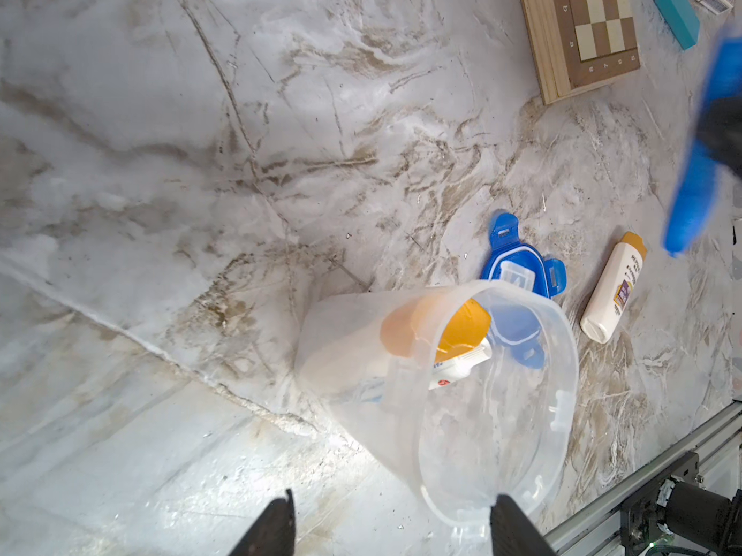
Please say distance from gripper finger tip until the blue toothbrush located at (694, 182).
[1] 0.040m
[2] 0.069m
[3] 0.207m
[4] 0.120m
3
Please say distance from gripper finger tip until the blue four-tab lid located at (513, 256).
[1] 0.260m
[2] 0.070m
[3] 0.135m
1
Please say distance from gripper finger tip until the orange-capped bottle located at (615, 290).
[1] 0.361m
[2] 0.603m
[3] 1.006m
1
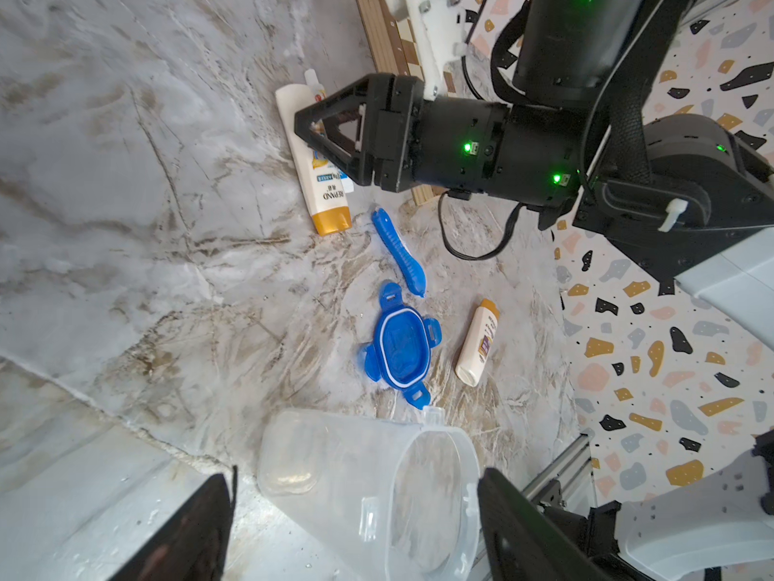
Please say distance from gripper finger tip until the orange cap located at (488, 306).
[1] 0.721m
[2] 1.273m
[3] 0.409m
3
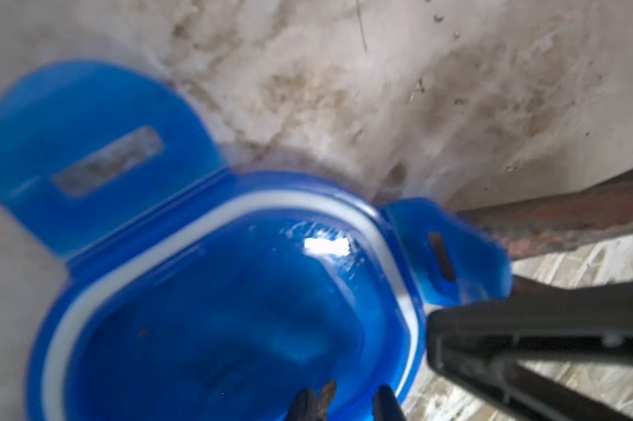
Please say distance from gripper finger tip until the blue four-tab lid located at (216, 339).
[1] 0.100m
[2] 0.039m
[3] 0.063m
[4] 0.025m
2
